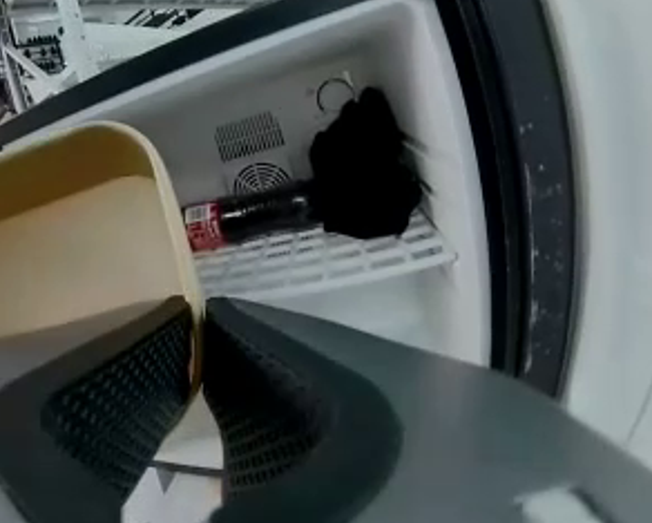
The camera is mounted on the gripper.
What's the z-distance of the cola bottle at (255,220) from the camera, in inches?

Depth: 15.1 inches.

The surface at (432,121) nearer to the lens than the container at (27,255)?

no

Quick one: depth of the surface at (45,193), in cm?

It's about 12.1 centimetres away.

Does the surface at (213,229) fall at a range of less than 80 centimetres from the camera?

yes

